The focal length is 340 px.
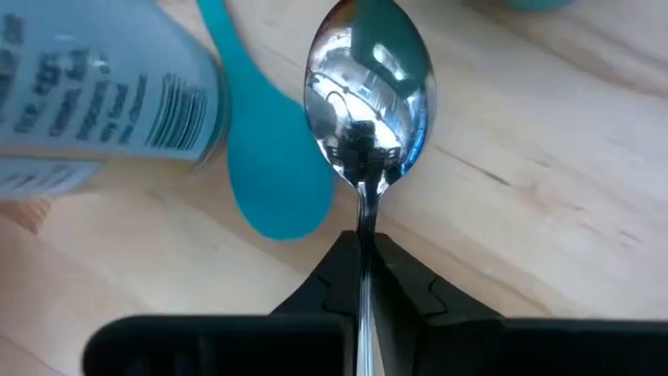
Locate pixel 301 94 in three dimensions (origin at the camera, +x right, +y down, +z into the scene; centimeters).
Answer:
(-1.2, -3.5, 12.3)

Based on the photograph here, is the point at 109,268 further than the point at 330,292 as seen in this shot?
Yes

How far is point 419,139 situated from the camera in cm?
10.3

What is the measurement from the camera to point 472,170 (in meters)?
0.119

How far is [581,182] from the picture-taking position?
0.116m

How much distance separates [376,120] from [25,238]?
14.7cm

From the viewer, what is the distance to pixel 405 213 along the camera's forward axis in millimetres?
122

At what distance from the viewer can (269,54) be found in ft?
0.406

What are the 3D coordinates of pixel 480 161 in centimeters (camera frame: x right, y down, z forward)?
(5.1, -1.0, 11.9)

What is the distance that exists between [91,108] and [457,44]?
0.110 m

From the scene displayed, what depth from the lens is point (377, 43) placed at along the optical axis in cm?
10.0

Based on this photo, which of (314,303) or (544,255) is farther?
(544,255)

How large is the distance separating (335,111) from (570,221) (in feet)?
0.295

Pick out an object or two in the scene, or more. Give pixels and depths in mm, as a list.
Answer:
- steel spoon [367,89]: 100 mm
- bench [522,209]: 118 mm

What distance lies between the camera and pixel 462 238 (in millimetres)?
121

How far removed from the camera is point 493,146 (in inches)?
4.66

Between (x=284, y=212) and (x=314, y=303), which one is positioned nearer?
(x=314, y=303)

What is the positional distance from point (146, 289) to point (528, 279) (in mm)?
143
